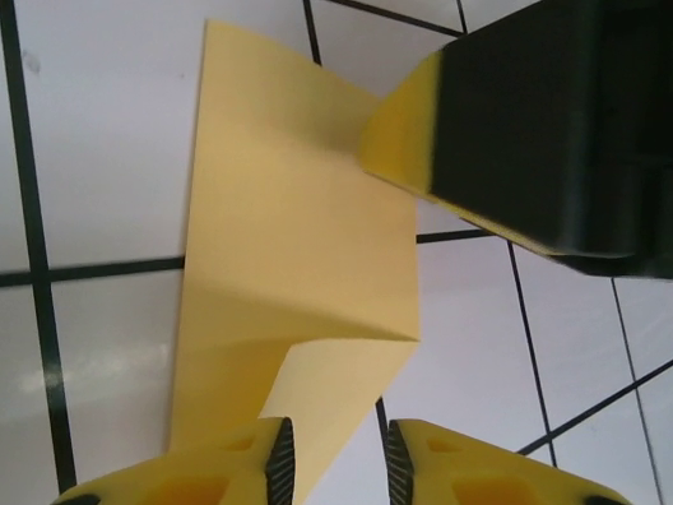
To line up with the yellow paper @ (298, 330), the gripper must shift left.
